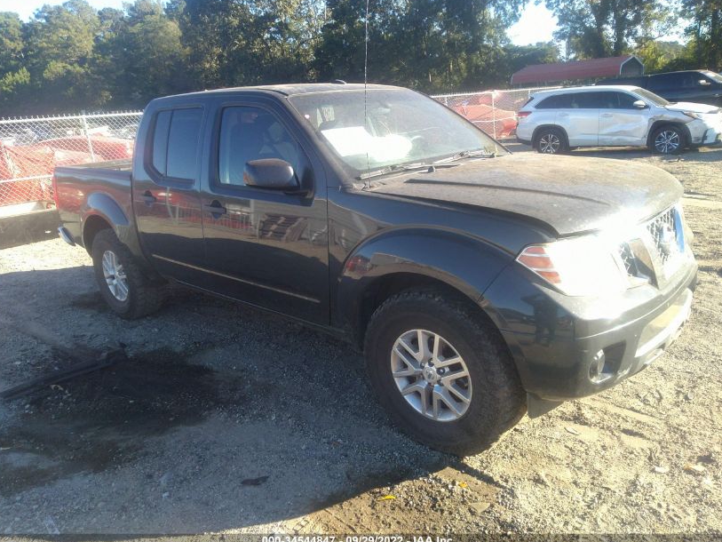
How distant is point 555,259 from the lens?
278 centimetres

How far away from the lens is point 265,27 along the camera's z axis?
45367 millimetres

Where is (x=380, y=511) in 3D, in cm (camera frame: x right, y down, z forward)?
(9, 115, 293)

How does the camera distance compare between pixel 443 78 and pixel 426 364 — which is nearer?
pixel 426 364

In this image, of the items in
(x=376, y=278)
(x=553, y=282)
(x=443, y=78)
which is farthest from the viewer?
(x=443, y=78)

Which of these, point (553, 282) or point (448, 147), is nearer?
point (553, 282)

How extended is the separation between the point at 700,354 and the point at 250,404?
10.1ft

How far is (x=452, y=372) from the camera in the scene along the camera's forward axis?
10.4 ft

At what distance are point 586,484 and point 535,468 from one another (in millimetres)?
266

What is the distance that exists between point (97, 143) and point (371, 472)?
36.5 feet

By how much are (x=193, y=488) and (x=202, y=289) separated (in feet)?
6.41

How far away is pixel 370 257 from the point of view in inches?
132

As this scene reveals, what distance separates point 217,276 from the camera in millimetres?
4562

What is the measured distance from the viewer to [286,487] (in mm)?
3167

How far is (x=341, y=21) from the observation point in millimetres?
40545

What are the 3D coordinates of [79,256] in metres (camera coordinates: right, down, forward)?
(-3.93, -0.20, 8.53)

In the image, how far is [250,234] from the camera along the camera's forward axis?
4.11 metres

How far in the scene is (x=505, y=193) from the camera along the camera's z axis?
10.4ft

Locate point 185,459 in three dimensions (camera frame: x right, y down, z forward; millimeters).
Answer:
(-997, 1070, 3469)

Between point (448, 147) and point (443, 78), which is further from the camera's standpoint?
point (443, 78)

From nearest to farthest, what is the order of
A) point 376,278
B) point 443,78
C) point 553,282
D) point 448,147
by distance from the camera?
point 553,282 < point 376,278 < point 448,147 < point 443,78

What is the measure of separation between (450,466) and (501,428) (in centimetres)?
38

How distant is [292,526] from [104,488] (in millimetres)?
1119
